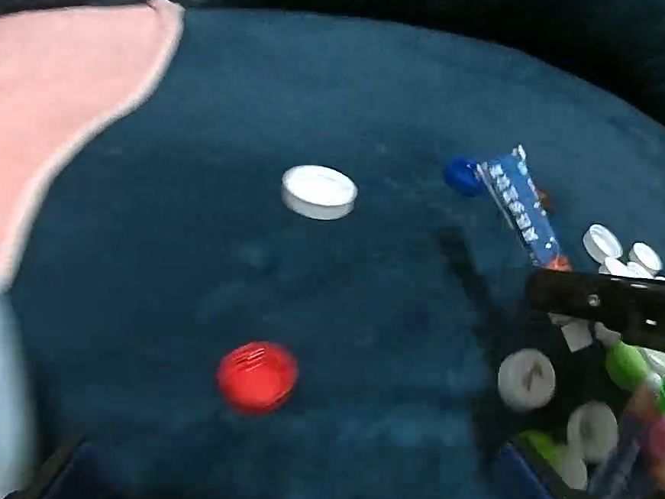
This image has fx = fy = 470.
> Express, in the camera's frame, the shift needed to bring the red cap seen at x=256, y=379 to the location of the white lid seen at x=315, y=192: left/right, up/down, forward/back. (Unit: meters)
right: 0.025m, then up: 0.088m, then forward: 0.057m
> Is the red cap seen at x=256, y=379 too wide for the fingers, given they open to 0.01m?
yes
